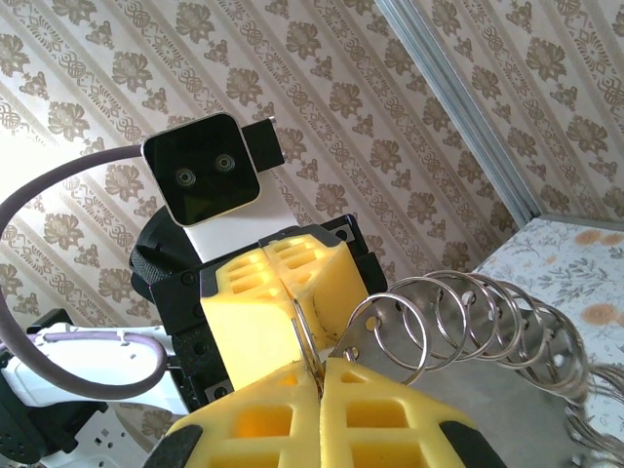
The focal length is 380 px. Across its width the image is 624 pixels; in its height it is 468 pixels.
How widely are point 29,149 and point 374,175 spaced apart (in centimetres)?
63.2

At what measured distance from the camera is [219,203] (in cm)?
17.0

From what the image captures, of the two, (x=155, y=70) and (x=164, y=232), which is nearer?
(x=164, y=232)

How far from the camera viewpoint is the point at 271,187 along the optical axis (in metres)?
0.181

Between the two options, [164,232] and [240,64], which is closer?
[164,232]

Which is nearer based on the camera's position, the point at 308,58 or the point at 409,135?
the point at 308,58

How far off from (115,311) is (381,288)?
0.695 metres

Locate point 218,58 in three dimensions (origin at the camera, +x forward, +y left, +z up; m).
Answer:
(0.691, 0.175, 0.319)

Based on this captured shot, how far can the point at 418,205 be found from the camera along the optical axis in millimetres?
802

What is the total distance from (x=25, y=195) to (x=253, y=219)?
137mm

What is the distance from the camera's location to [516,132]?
71.1cm

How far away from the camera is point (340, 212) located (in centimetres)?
77.6

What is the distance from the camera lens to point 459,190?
813mm

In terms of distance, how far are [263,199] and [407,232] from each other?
66.5 cm

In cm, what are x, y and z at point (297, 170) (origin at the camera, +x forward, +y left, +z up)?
(74.9, 3.3, 12.5)

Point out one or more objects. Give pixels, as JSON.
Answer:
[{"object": "thin wire keyring", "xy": [304, 336]}]

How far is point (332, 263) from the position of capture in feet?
0.373

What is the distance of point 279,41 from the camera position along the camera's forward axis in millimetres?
704
